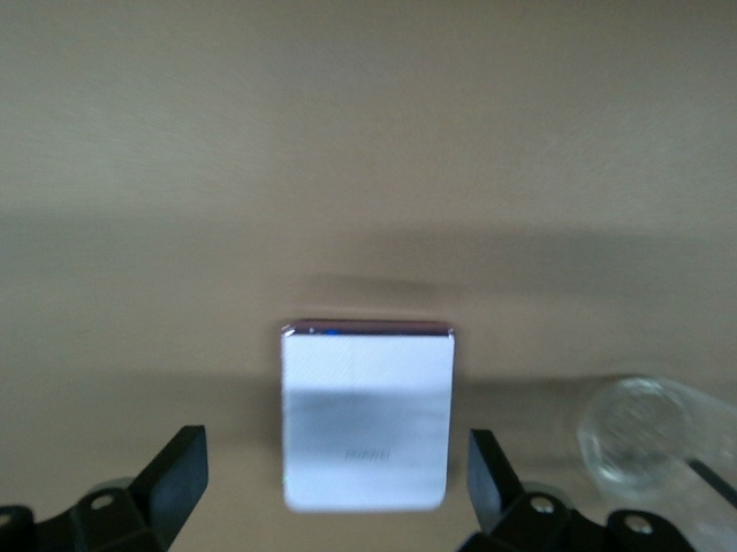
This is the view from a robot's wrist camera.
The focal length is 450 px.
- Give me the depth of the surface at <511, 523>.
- 9.8 cm
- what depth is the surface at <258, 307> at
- 20.5 cm
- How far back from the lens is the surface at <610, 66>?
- 18.7 cm
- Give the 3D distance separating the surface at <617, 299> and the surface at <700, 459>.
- 9.4 cm
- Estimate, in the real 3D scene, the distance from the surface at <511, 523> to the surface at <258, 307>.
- 14.1 cm
